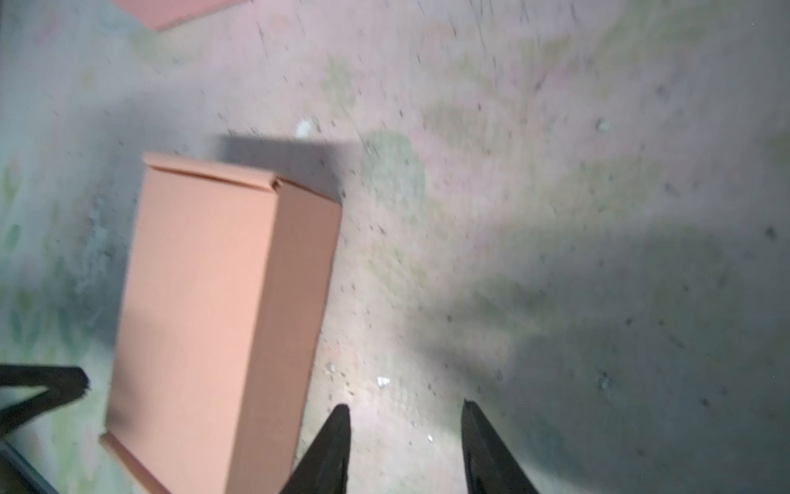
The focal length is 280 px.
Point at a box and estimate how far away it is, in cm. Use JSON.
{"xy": [234, 241], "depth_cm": 12.1}
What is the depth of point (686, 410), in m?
0.094
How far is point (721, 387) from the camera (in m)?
0.091
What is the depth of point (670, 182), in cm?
9.8
